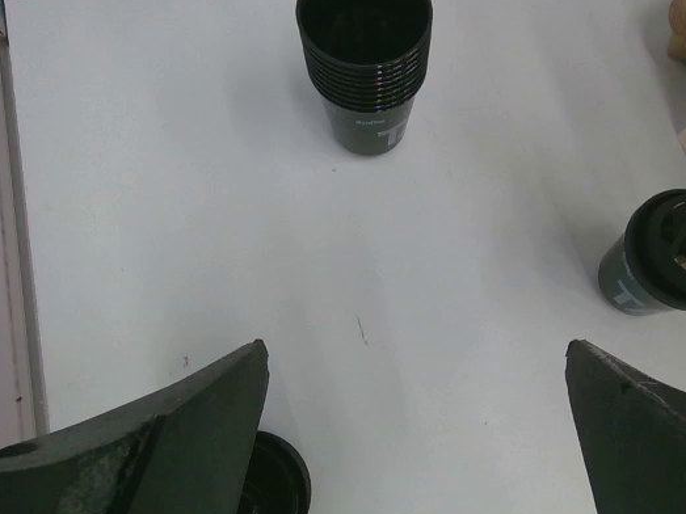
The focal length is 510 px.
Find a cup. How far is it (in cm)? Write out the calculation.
Position in the image: (365, 22)
Opposite edges: (306, 64), (426, 64)
Size in the image = 426 − 306 = 120 px
Actual size ≈ 8.2 cm
Distance = focal length × actual size / size in the image = 510 × 8.2 / 120 = 34.9 cm
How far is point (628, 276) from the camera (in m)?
0.360
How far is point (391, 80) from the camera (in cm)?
34.1
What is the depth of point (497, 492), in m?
0.395
